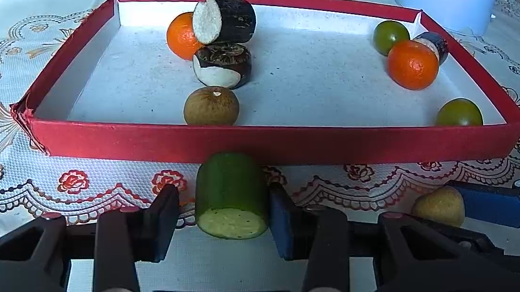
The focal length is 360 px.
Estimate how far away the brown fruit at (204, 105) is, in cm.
19.6
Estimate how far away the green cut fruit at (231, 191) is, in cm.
15.1
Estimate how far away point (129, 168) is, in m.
0.188
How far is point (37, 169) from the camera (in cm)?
18.2
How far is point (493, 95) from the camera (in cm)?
21.6
